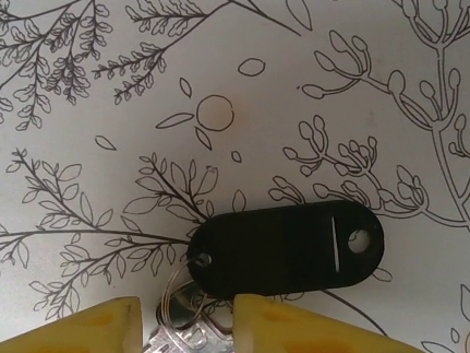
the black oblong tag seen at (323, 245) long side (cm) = 4.9
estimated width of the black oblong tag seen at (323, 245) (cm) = 2.2
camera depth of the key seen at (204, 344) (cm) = 11.2
